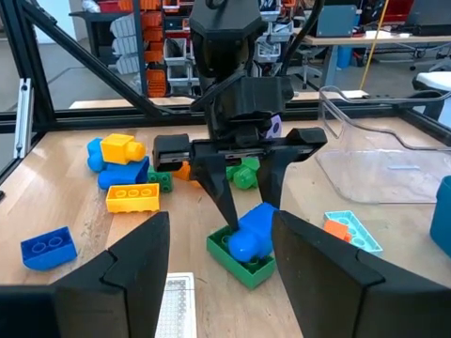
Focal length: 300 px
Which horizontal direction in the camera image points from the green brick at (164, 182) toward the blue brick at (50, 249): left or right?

Left

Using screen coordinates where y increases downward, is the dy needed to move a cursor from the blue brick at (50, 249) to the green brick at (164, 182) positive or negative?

Negative

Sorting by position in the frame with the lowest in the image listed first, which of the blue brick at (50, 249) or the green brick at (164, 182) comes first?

The blue brick

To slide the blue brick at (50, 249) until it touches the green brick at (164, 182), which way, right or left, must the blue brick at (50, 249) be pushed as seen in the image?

Right

